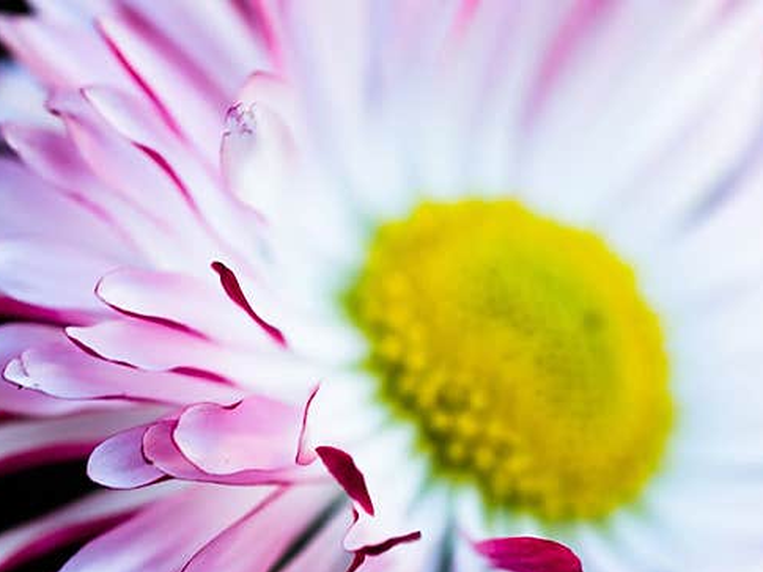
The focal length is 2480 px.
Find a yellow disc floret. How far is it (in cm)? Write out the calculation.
Pixel: (516, 357)
Opposite edges: (394, 222), (639, 492)
Apparent size = sqrt((639 - 394)**2 + (492 - 222)**2) = 365 px
Actual size ~ 1.2 cm
Depth = focal length * actual size / apparent size = 2480 * 1.2 / 365 = 8.2 cm
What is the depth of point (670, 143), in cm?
9.0
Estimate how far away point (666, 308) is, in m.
0.091
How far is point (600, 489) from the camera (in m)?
0.085
